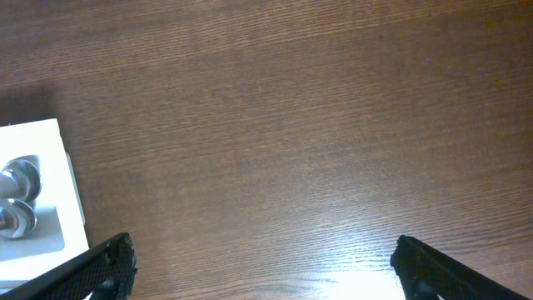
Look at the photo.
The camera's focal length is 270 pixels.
<question>Is the metal utensil located at <17, 213> on the gripper's right or left side?</question>
<answer>Left</answer>
<question>how far in front of the tool tip is the metal utensil located at <17, 213>, along the approach</question>
<answer>Around 12.8 cm</answer>
